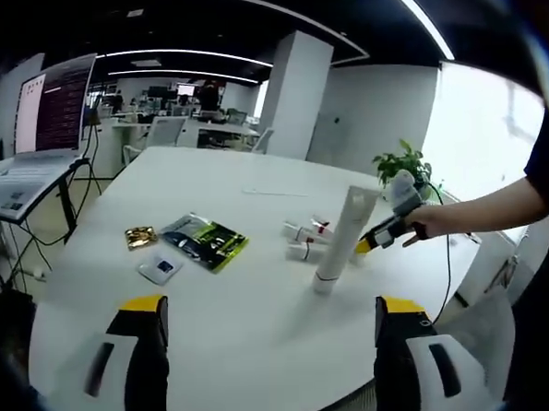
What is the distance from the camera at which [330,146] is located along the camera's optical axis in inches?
143.00

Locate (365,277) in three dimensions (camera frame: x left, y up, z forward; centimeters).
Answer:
(-19.4, -15.2, 36.2)

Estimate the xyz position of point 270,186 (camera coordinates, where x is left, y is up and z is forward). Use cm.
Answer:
(1.3, 6.9, 71.1)

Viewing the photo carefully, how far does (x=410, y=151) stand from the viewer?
3.068ft

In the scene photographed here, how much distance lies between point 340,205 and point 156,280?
2.120ft

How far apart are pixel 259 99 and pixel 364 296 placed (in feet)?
20.934

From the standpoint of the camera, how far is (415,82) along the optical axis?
186.8 cm

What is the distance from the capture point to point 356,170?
306.9cm

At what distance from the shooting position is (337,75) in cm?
339.2

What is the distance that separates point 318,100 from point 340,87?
100.5 cm

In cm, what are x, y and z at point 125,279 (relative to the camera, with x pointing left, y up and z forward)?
(23.1, -11.2, 22.0)

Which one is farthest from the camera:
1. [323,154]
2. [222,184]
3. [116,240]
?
[323,154]

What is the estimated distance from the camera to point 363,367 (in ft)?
0.584

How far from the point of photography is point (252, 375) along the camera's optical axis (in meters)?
0.158

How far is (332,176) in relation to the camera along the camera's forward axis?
1130 mm

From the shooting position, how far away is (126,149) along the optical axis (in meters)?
1.425

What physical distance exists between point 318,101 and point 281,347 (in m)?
3.398

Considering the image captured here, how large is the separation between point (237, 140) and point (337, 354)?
3.737 m

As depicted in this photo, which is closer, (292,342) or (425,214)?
(292,342)

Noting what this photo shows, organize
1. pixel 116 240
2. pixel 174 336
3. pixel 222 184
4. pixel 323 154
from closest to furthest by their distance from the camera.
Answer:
1. pixel 174 336
2. pixel 116 240
3. pixel 222 184
4. pixel 323 154

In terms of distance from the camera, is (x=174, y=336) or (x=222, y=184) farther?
(x=222, y=184)

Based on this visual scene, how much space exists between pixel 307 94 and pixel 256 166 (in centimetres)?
254.3

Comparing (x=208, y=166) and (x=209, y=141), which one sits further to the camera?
(x=209, y=141)
